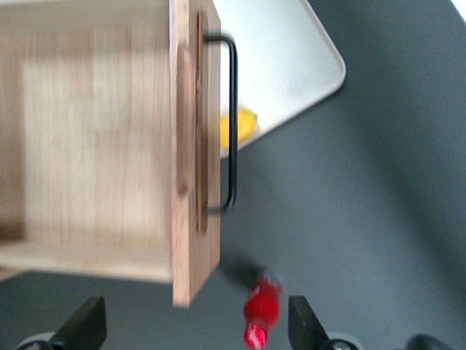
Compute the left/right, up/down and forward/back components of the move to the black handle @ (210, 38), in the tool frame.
right: 0.7cm, then up: 17.3cm, then forward: 13.8cm
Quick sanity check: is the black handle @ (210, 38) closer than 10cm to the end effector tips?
nope
